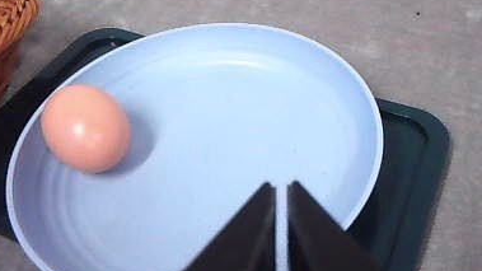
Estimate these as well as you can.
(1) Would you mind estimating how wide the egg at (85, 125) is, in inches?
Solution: 1.9 in.
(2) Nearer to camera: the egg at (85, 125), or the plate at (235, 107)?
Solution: The egg.
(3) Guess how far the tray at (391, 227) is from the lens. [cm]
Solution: 29.5 cm.
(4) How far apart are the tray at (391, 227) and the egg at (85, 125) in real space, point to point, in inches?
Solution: 6.6 in.
